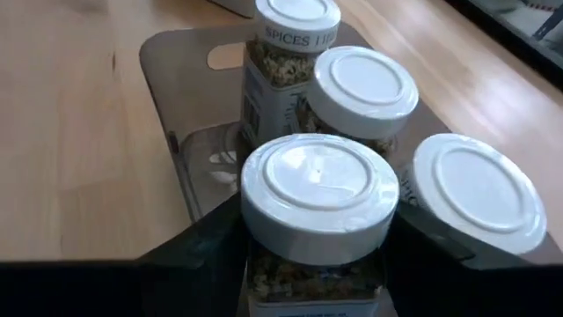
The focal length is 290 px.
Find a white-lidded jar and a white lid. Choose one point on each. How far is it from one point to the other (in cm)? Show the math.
White-lidded jar: pixel (319, 190), depth ~ 7.7 cm
White lid: pixel (362, 93), depth ~ 11.2 cm
Offset across the image ~ 4.0 cm
Depth offset = 11.2 - 7.7 = 3.5 cm
Total distance = sqrt(offset across the image**2 + depth offset**2) = sqrt(4.0**2 + 3.5**2) = 5.3 cm
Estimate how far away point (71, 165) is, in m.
0.194
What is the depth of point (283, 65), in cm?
14.9
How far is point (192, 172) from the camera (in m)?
0.206
